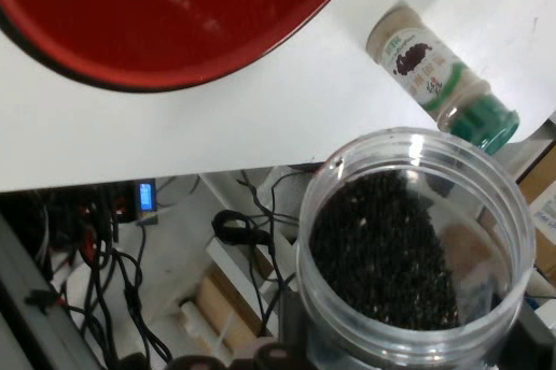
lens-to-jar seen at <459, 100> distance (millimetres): 379
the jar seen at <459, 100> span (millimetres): 106
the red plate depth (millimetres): 227
